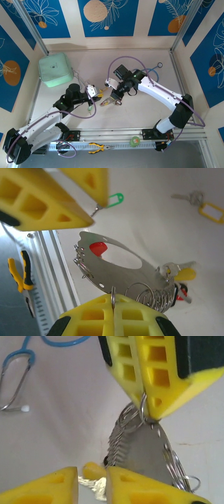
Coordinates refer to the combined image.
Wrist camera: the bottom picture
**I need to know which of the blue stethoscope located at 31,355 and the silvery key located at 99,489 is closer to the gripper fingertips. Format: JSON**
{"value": "silvery key"}

